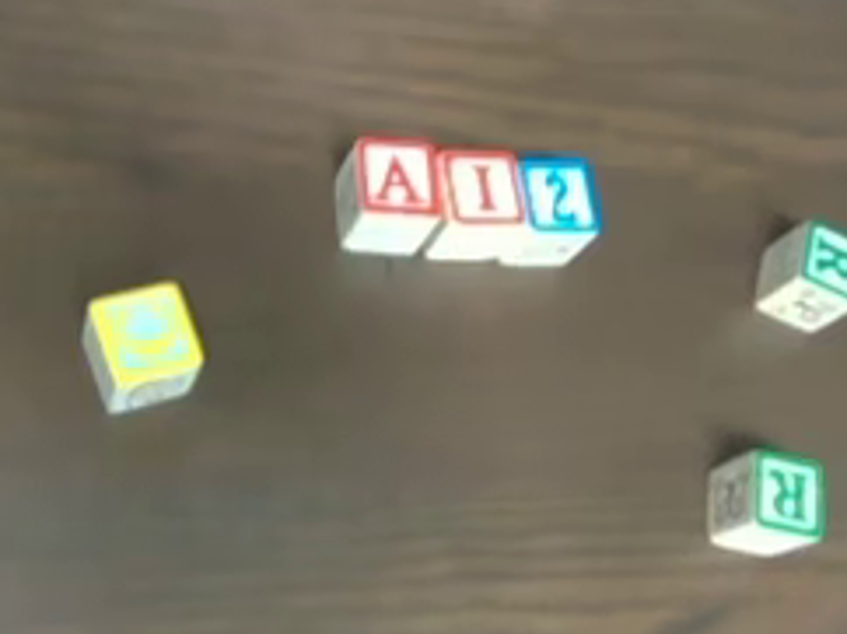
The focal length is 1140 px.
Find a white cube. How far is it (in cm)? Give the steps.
Location: (813, 278)
Endpoints: (791, 322), (836, 232)
Size in the image = √((836 - 791)² + (322 - 232)²) = 101 px
Actual size ≈ 3.9 cm
Depth = focal length · actual size / size in the image = 1140 · 3.9 / 101 = 44.0 cm
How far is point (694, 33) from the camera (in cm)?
50.4
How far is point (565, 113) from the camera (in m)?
0.470
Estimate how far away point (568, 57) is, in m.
0.479
